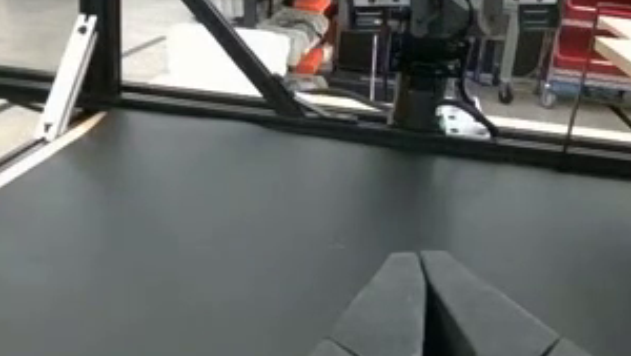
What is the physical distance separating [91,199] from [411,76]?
36.3cm

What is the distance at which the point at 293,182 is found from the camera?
0.63 metres

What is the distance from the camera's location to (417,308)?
82 mm

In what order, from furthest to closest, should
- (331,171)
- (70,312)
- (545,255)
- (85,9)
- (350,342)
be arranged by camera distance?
(85,9) > (331,171) > (545,255) > (70,312) > (350,342)

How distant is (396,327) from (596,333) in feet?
1.34

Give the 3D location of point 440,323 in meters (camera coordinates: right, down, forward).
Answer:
(0.016, 0.018, 0.085)

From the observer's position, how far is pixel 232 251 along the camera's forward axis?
49.8 centimetres

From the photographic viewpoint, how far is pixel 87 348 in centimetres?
38.4

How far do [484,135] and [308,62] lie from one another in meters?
2.48

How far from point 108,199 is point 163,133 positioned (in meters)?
0.17

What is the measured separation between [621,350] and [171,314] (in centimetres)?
28.2

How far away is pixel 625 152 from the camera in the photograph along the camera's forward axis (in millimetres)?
757

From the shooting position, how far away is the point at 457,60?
72.9 centimetres

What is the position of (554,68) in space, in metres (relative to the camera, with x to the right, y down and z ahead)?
(1.489, -0.681, 4.141)

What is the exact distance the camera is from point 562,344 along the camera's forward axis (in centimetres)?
7.1

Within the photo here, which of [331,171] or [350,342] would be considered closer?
[350,342]

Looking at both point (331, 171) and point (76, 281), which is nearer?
point (76, 281)

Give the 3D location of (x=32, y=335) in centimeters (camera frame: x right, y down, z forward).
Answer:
(-15.8, 8.8, 39.0)

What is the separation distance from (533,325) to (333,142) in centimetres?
66.3

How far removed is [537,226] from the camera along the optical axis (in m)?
0.58

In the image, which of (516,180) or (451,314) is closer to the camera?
(451,314)

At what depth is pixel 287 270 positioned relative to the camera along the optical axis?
1.571 ft

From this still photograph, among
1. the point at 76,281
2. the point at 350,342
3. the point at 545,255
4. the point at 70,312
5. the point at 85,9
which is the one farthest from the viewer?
the point at 85,9
